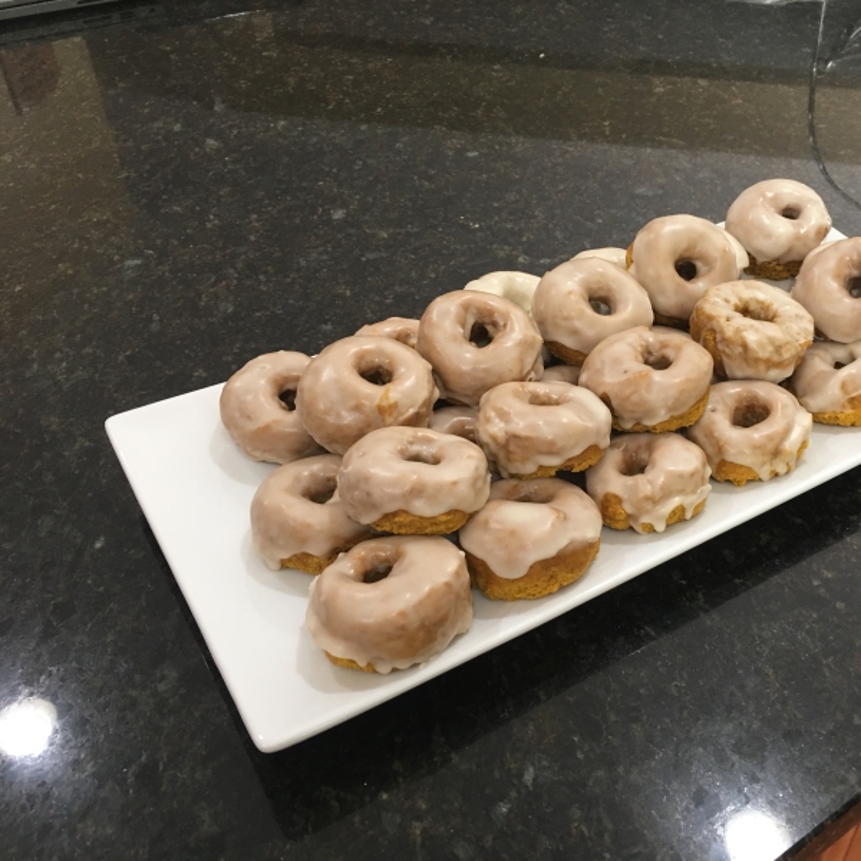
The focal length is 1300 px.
- please estimate depth for the mini donut located at (391, 603)
Report lengths in cm. Number only.
= 43.1
- Which of the spot at pixel (655, 502) and the spot at pixel (22, 444) is the camera farther from?
= spot at pixel (22, 444)
- what's the real distance the mini donut located at (391, 603) to the spot at pixel (655, 502)
Report lengths in cm. Number only.
= 10.9
- what's the real distance the spot at pixel (279, 637) to the spot at pixel (22, 444)
Report lengths in cm. Number only.
= 18.6
- depth from camera for the spot at pixel (706, 698)
Report lengths in cm. Number only.
= 46.3
